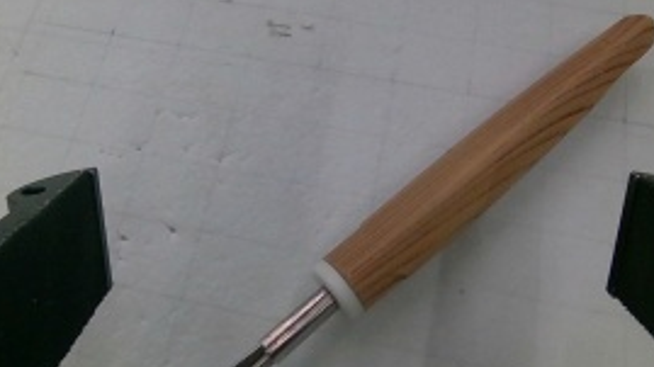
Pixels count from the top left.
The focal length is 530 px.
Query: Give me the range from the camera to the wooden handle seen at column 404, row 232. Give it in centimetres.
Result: Somewhere near 12.8 centimetres.
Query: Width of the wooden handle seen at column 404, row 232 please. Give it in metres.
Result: Looks like 0.017 metres.
